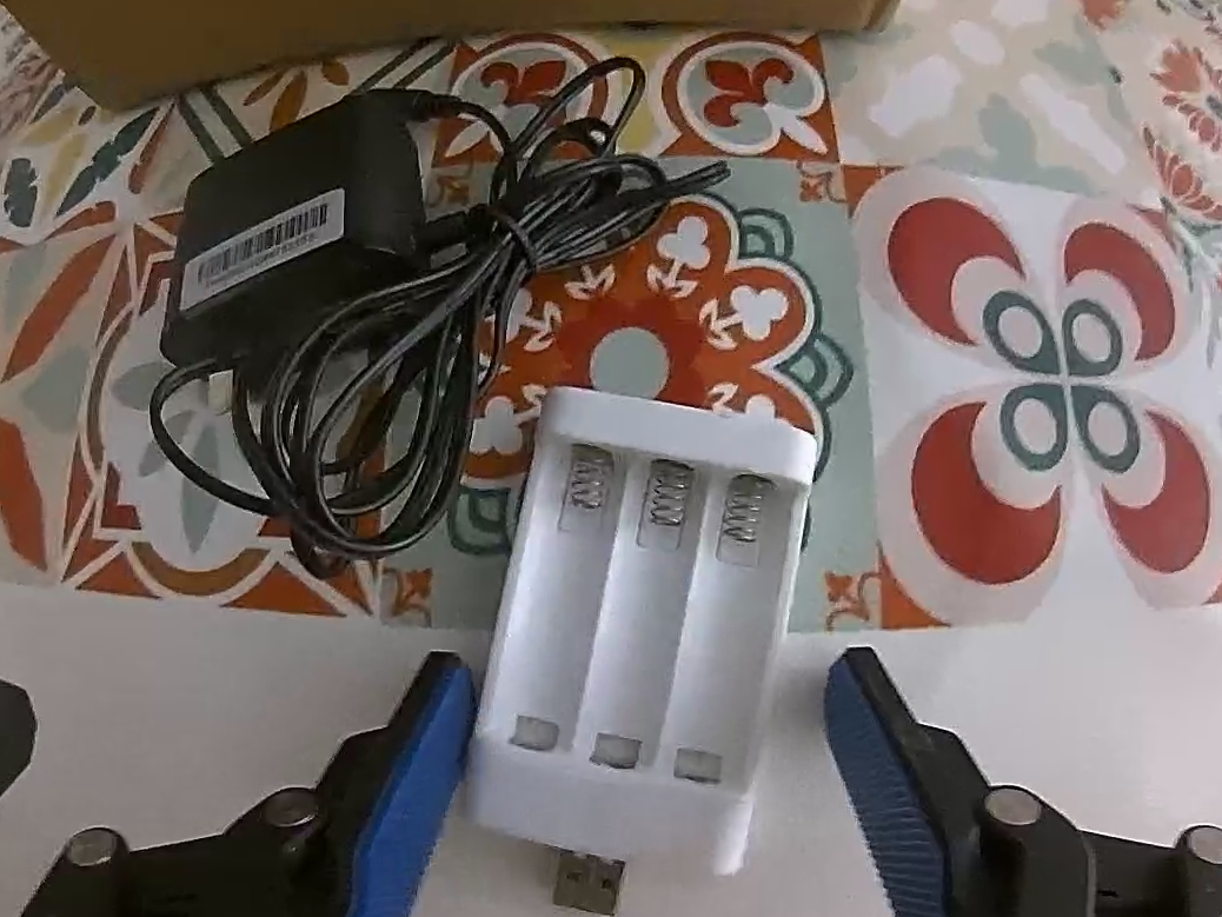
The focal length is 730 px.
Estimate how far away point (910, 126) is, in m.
0.15
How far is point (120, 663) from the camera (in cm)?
12.6
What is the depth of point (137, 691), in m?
0.12
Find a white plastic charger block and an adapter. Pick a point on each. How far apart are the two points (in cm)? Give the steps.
White plastic charger block: at (661, 517), depth ≈ 12.3 cm
Adapter: at (307, 220), depth ≈ 11.1 cm
Offset across the image ≈ 8.0 cm
Depth offset = 12.3 - 11.1 = 1.2 cm
Straight-line distance = √(offset across the image² + depth offset²) = √(8.0² + 1.2²) = 8.1 cm
